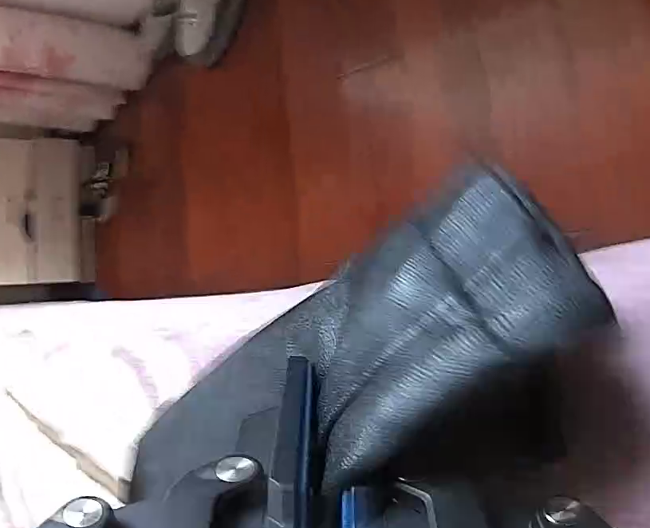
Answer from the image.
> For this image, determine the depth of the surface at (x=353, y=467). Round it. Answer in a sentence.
The surface at (x=353, y=467) is at a depth of 3 inches.
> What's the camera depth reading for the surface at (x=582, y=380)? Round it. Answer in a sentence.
Seen from the camera, the surface at (x=582, y=380) lies at a depth of 4 inches.
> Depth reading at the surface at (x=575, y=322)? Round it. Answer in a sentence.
The surface at (x=575, y=322) sits 3 inches from the camera.
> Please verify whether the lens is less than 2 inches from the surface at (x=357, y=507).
No.
